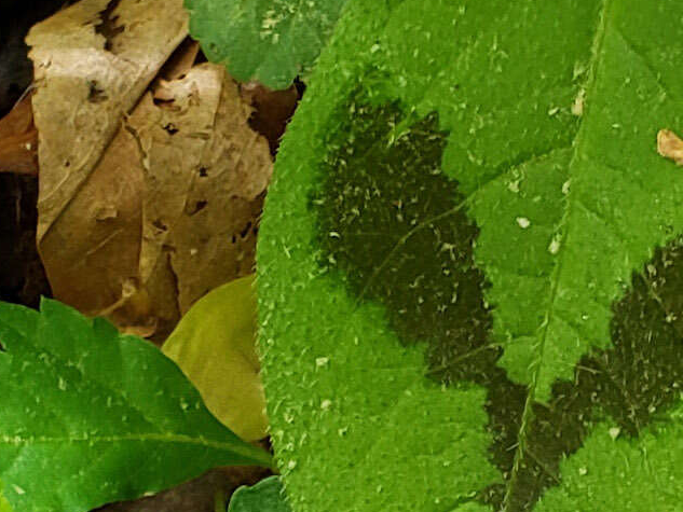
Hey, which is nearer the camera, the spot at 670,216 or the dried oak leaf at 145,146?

The spot at 670,216.

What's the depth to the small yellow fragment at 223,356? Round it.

Approximately 0.25m.

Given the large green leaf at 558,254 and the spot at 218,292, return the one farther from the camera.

The spot at 218,292.

